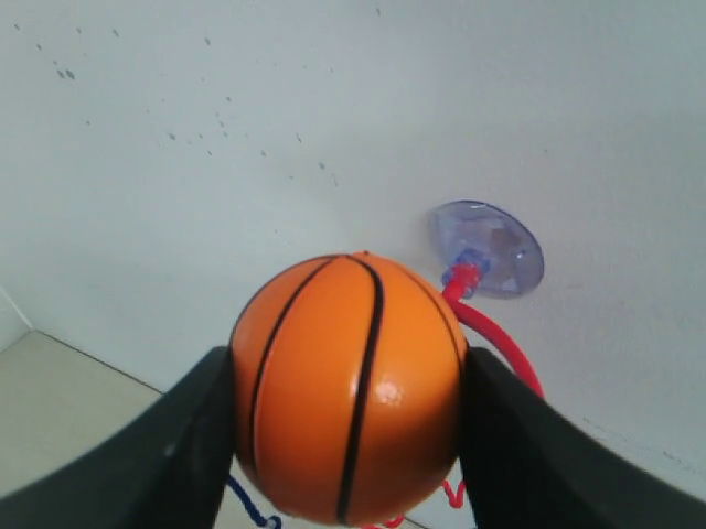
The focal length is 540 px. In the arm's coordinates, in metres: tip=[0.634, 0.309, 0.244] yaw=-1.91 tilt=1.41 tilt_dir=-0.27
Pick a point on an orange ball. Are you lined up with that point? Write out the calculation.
Orange ball: pixel (349, 387)
Going straight down, the gripper lands at: (349, 386)
Error right in the picture ≈ 0.005 m
Error up in the picture ≈ -0.017 m
Picture right, in the arm's axes = (cos(yaw), sin(yaw)) = (cos(-1.91), sin(-1.91)) = (-0.333, -0.943)
Picture up, in the arm's axes = (-sin(yaw), cos(yaw)) = (0.943, -0.333)
Move = error right × picture right + error up × picture up = 0.005 × (-0.333, -0.943) + (-0.017) × (0.943, -0.333) = (-0.018, 0.001) m
Target = tip + move = (0.634, 0.309) + (-0.018, 0.001) = (0.616, 0.310) m
Length of the move = √((-0.018)² + 0.001²) = 0.018 m
Lined up (within 0.02 m)? 0.018 < 0.02, so yes
